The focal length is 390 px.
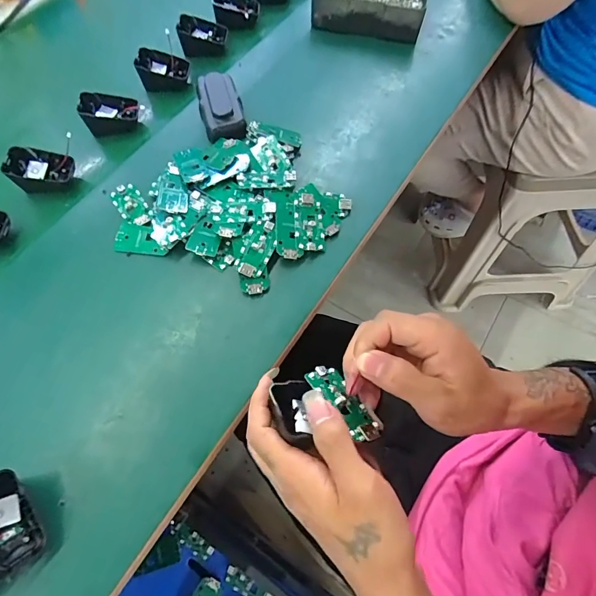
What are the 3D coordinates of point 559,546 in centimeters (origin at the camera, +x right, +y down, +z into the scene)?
(21.7, 20.8, 32.8)

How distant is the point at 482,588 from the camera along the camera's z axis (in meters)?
0.367

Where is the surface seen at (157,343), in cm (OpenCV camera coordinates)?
(-13.7, 4.4, 37.1)

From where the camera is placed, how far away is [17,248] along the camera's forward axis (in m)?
0.433

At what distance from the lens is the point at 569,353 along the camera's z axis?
3.555 feet

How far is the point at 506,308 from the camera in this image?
1.173 m

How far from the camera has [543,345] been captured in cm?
108.2

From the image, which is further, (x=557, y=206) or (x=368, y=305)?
(x=368, y=305)

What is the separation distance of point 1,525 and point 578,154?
3.090 feet

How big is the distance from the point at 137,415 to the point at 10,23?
74.5 cm

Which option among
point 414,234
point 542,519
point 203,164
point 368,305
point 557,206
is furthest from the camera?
point 414,234

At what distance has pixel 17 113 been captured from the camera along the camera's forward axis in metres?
0.693

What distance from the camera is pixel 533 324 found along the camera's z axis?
113.2 centimetres

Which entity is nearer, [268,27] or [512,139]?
[268,27]

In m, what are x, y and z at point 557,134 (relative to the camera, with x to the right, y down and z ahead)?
(0.455, -0.287, 0.704)

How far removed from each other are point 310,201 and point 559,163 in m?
0.595

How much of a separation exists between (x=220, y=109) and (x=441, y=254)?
0.867 metres

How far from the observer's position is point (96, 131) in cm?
49.7

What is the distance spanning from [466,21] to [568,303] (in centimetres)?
86.4

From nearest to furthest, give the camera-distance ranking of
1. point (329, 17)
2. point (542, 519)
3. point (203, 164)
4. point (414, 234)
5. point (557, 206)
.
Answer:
point (542, 519) < point (203, 164) < point (329, 17) < point (557, 206) < point (414, 234)

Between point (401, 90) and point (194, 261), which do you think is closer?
point (194, 261)

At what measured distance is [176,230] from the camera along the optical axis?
40.6cm

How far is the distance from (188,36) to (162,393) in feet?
1.630
